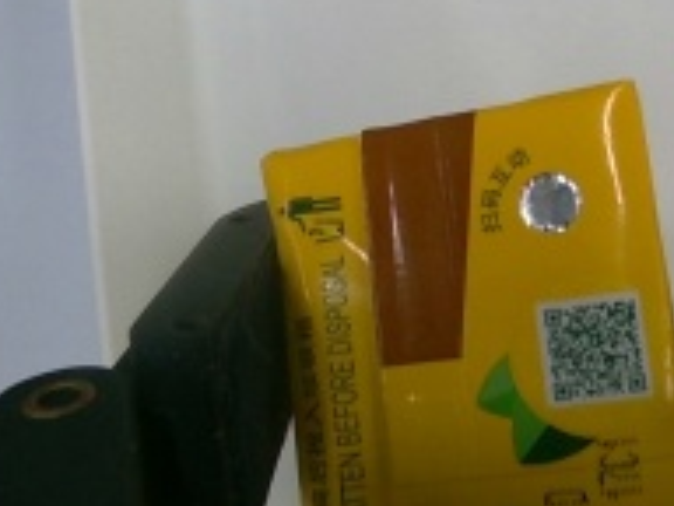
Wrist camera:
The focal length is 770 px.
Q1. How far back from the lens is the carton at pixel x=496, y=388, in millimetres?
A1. 71

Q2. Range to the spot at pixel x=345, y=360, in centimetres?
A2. 7.5

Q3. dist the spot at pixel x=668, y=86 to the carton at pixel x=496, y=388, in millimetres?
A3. 127

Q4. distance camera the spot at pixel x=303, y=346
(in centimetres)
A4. 6.9

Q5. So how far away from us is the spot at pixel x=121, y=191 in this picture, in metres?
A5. 0.189

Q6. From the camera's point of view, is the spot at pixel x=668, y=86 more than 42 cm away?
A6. no

